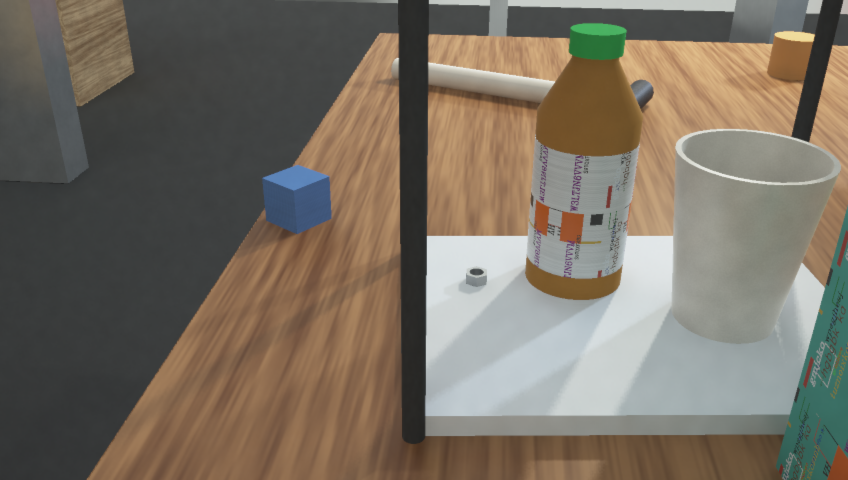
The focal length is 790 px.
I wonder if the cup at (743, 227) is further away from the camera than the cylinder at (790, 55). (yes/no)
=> No
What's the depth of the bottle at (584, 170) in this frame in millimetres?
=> 438 millimeters
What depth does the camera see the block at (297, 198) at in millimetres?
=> 569 millimeters
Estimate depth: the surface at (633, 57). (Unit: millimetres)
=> 1045 millimeters
